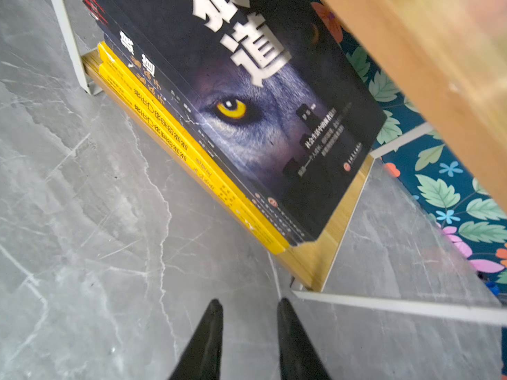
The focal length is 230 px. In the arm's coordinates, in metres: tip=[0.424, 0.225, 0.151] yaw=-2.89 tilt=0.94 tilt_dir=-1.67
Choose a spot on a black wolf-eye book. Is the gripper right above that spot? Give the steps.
Black wolf-eye book: at (242, 103)
Where the gripper would land: (180, 294)
Gap right in the picture ≈ 0.009 m
Gap up in the picture ≈ 0.119 m
Picture right, in the arm's axes = (cos(yaw), sin(yaw)) = (cos(-2.89), sin(-2.89)) = (-0.969, -0.249)
Picture up, in the arm's axes = (-sin(yaw), cos(yaw)) = (0.249, -0.969)
Move = gap right · picture right + gap up · picture up = 0.009 · (-0.969, -0.249) + 0.119 · (0.249, -0.969) = (0.021, -0.118) m
Goal = tip + move = (0.424, 0.225) + (0.021, -0.118) = (0.445, 0.107) m
Distance to move = √(0.021² + (-0.118)²) = 0.120 m
Lined up (within 0.02 m)? 0.120 ≥ 0.02, so no
